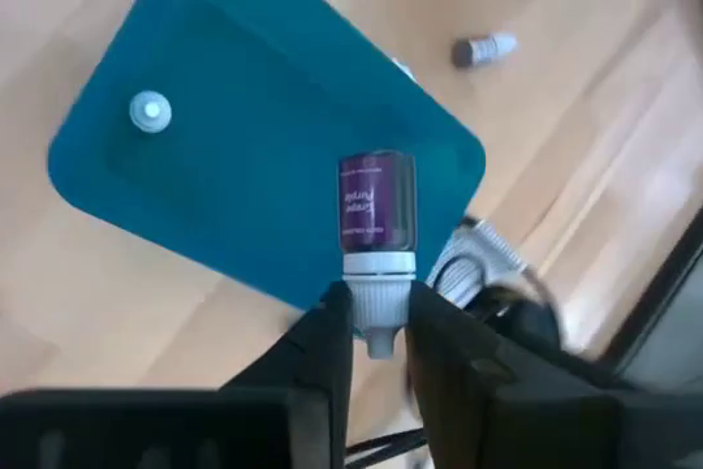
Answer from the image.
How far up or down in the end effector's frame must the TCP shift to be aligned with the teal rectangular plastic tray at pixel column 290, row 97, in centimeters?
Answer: 4.4 centimeters up
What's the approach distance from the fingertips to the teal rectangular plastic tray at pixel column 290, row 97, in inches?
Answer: Roughly 6.4 inches
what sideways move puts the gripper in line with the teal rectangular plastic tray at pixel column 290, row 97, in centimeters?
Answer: 3.3 centimeters left
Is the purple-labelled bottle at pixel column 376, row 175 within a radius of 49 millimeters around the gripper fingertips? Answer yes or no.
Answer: Yes
